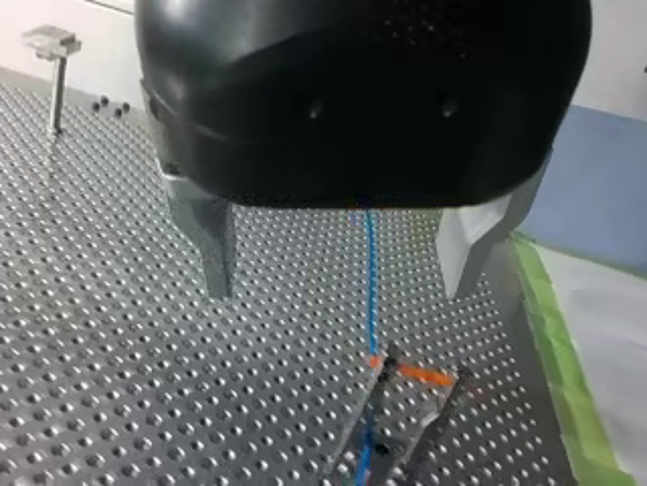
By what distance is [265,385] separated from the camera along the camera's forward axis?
42.9 cm

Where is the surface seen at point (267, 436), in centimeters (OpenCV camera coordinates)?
(-3.5, 12.3, 38.5)

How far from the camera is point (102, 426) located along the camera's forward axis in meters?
0.351

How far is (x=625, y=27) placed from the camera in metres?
1.277

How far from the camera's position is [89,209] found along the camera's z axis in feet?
1.845

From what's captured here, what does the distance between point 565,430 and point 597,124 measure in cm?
86.4

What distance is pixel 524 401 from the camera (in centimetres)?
50.7

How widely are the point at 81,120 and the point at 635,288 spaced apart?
0.733 m

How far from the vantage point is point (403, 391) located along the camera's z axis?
466 mm

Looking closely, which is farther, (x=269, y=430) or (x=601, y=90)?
(x=601, y=90)

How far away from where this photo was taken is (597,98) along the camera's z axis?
133.4cm

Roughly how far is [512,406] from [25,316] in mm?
373

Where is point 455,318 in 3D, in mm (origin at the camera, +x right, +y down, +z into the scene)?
(126, 73, 593)

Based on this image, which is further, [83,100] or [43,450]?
[83,100]

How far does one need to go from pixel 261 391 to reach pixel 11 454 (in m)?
0.161

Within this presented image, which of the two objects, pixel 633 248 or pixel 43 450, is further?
pixel 633 248

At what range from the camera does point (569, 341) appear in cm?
62.4
